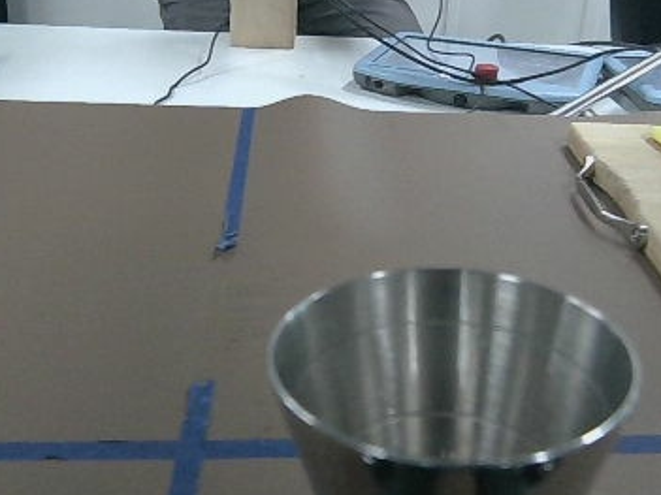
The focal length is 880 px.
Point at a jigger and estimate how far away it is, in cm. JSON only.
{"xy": [458, 403], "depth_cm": 21.1}
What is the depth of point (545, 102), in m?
1.018
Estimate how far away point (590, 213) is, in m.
0.535
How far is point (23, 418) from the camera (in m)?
0.331
